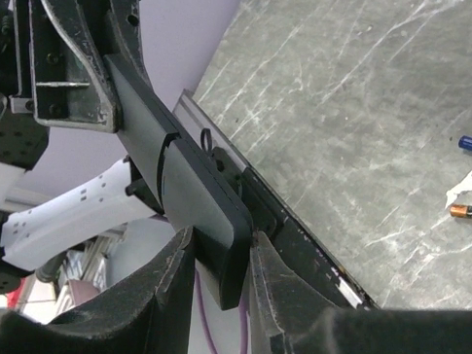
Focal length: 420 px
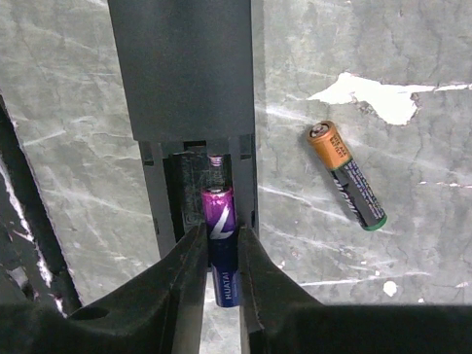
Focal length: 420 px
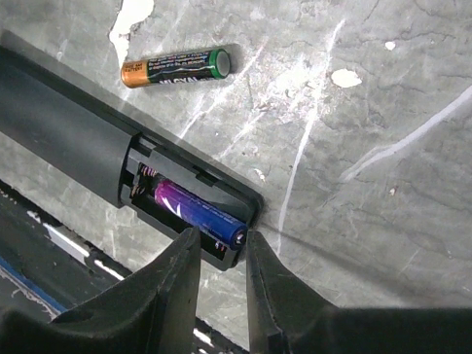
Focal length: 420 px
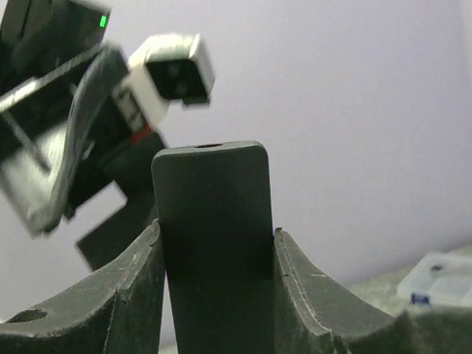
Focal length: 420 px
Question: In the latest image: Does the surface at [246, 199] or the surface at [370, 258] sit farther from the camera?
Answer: Farther: the surface at [370, 258]

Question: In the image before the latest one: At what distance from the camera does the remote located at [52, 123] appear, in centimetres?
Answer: Its depth is about 18.2 cm.

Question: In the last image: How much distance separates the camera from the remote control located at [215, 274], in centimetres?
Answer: I'd estimate 13.9 cm.

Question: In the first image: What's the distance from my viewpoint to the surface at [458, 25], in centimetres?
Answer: The surface at [458, 25] sits about 37.3 cm away.

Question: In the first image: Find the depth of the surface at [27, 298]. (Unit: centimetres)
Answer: Approximately 134.4 cm.

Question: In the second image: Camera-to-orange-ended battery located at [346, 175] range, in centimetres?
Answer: Estimated at 13.7 cm.

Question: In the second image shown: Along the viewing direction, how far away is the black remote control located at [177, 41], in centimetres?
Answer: Roughly 11.6 cm from the viewpoint.

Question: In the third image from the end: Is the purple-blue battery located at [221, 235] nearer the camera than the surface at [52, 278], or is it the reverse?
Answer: The purple-blue battery located at [221, 235] is closer to the camera.

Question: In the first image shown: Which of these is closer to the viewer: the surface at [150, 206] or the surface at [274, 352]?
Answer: The surface at [274, 352] is closest.

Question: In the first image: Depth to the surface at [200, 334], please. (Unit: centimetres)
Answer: I'd say 55.1 cm.

